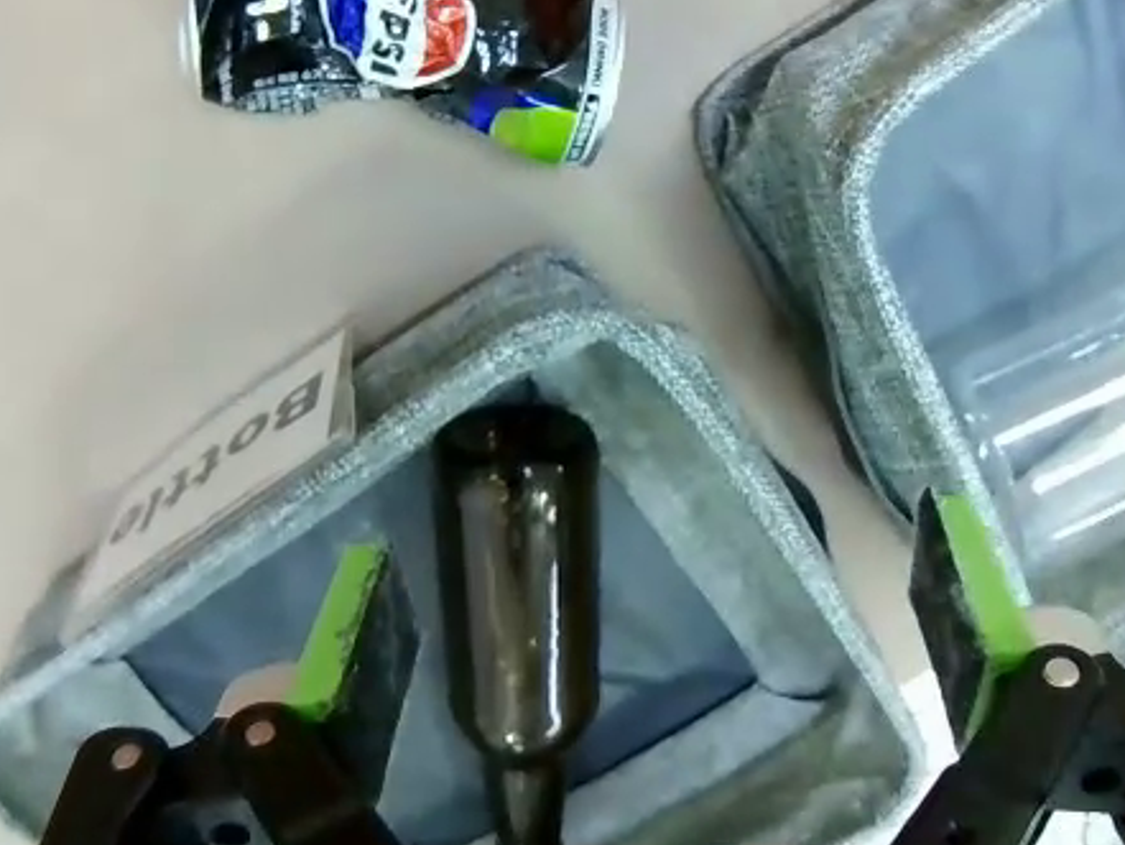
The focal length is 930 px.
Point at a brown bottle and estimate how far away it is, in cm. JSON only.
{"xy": [521, 616], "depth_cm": 28.1}
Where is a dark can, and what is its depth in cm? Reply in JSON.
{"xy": [406, 44], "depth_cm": 25.4}
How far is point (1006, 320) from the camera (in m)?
0.318
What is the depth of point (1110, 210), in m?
0.311
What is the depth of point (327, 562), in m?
0.325
